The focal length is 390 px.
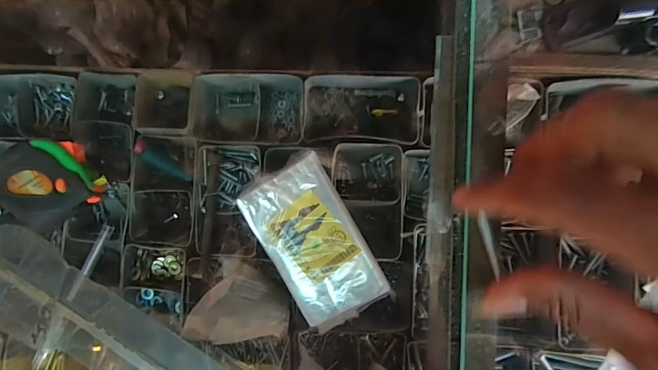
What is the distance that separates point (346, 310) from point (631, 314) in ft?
0.663

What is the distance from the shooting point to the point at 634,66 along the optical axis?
23.3cm

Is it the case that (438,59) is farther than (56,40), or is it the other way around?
(56,40)

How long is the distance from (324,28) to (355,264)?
107.5cm

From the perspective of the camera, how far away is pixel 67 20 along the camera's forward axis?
1116 mm

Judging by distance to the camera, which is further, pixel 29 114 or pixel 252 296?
pixel 29 114

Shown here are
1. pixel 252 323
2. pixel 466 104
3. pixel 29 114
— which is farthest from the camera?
pixel 29 114

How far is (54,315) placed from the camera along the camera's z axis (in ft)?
0.610

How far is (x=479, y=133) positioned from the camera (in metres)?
0.189

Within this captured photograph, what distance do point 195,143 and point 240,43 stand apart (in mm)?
847

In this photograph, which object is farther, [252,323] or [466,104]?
[252,323]

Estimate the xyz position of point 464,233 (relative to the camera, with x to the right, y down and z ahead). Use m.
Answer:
(0.063, 0.023, 0.187)

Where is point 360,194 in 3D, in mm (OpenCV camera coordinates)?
(28, 9, 364)

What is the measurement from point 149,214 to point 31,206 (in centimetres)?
9.5

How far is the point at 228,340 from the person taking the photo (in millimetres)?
284

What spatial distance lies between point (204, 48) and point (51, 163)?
1064mm

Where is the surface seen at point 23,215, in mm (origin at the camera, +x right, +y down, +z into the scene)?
(-263, 26, 318)

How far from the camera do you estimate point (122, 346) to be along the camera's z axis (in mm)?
183

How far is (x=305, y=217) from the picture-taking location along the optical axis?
305 mm

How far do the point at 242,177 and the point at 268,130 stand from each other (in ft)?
0.179

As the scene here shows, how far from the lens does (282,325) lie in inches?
12.81

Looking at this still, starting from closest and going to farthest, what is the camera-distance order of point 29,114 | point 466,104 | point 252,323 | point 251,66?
point 466,104, point 252,323, point 29,114, point 251,66

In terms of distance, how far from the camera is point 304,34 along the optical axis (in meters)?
1.231
